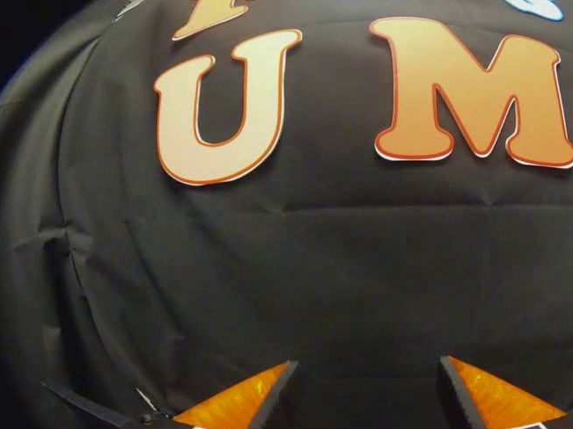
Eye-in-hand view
Q: Range to point (326, 410)?
A: 3.90 meters B: 2.04 meters C: 1.06 meters D: 0.56 meters
A: D: 0.56 meters
Q: At what distance from the camera does point (145, 204) appear?
A: 0.62 meters B: 0.33 meters
A: A: 0.62 meters
Q: How distant is point (150, 270) from point (491, 62)?
A: 1.49 meters B: 4.21 meters C: 2.50 meters D: 0.89 meters
A: D: 0.89 meters
Q: Need the farther of point (275, 169) and point (182, 330) from the camera.
A: point (182, 330) B: point (275, 169)
A: A: point (182, 330)
Q: Straight-line distance, point (182, 330) to point (145, 204)?
A: 0.36 meters B: 0.15 meters C: 0.23 meters D: 0.56 meters
A: A: 0.36 meters
Q: Next, the distance between point (326, 410) and point (531, 244).
A: 0.65 meters B: 1.16 meters
A: A: 0.65 meters
